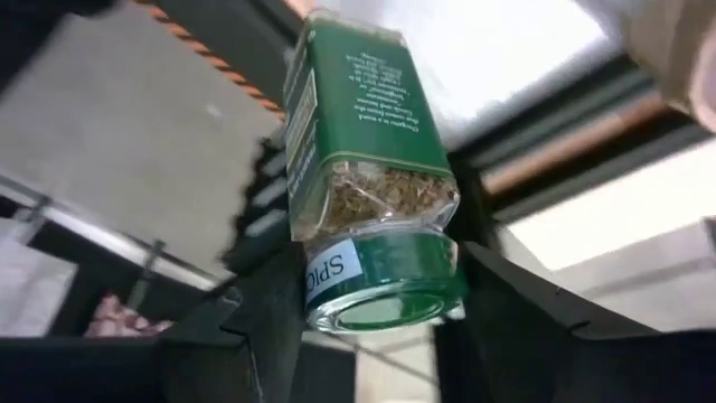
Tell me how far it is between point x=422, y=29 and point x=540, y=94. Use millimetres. 80 millimetres
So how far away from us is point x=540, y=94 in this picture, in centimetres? 20.6 centimetres
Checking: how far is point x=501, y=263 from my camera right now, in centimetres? 8.9 centimetres
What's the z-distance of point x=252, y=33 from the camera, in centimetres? 19.2 centimetres
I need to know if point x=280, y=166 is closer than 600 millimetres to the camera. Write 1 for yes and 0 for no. 1
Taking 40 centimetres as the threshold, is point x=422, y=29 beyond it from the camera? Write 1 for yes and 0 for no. 0
